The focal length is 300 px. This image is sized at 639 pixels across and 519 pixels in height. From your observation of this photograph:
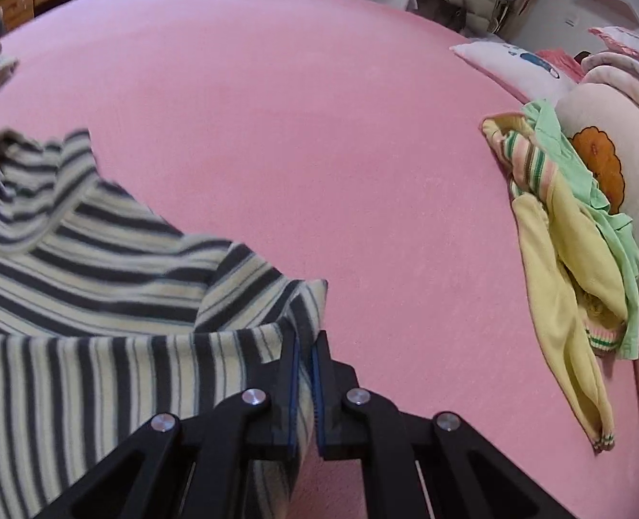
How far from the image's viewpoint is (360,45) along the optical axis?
394 millimetres

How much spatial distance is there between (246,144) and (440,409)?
0.22 meters

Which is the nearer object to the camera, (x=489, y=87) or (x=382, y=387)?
(x=382, y=387)

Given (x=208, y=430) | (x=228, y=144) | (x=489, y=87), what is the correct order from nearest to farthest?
(x=208, y=430) < (x=228, y=144) < (x=489, y=87)

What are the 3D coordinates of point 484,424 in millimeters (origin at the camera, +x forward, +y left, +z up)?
(151, -113, -111)

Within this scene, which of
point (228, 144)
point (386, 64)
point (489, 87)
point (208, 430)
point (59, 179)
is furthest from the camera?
point (489, 87)

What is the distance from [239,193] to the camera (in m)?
0.18

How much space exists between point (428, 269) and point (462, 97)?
39.5cm

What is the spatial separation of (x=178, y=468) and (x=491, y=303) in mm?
227

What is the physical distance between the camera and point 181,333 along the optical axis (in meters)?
0.12

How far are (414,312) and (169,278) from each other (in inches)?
5.65

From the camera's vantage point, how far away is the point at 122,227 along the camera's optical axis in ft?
0.45

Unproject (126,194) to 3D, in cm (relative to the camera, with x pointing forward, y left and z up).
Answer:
(14.6, 11.6, 4.0)

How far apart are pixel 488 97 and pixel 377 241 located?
52.7 centimetres

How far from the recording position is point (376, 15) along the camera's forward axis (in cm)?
60.3

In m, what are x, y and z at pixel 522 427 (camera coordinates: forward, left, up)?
(0.157, -0.159, -0.128)

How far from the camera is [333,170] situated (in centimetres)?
21.3

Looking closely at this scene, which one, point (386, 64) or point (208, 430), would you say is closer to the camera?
point (208, 430)

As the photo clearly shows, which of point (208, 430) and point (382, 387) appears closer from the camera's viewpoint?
point (208, 430)

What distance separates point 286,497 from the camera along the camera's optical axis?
0.10 m

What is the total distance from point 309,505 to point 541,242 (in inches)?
12.16

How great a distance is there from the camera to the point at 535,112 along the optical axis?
0.40 metres

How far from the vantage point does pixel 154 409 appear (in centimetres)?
10.2
